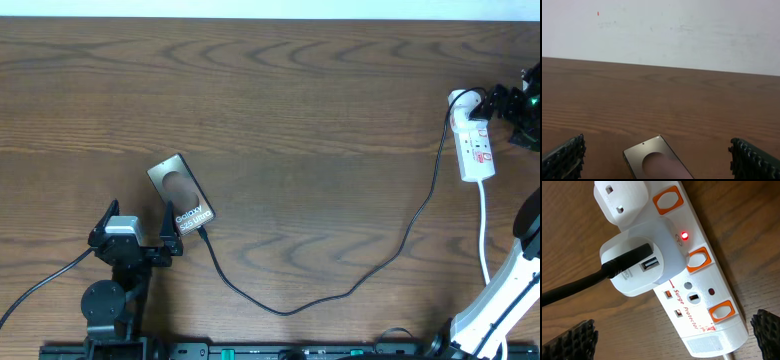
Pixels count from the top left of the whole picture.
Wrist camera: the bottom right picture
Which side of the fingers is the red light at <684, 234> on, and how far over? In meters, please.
Right: 0.013 m.
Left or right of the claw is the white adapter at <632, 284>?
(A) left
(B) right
A
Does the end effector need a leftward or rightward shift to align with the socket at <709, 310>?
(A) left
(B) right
B
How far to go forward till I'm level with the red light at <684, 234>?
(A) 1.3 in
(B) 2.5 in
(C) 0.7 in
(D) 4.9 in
B
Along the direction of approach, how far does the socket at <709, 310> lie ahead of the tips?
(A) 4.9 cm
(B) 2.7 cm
A
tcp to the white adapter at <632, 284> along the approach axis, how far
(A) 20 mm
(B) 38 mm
B
